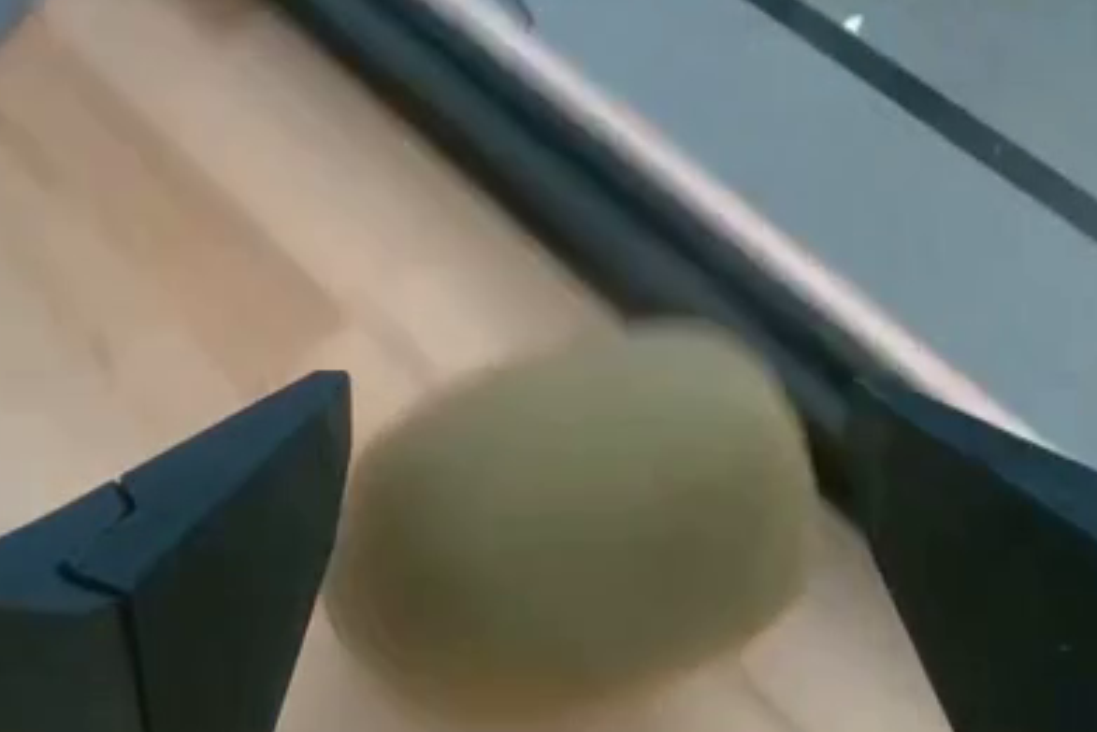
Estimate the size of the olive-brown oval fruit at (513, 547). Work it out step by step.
Real span ≈ 6.8 cm
Edge pixels: (332, 610), (805, 448)
Span in pixels = √((805 − 332)² + (610 − 448)²) = 500 px
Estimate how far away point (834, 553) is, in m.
0.158
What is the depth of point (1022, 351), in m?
1.116
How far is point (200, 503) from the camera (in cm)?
7.0
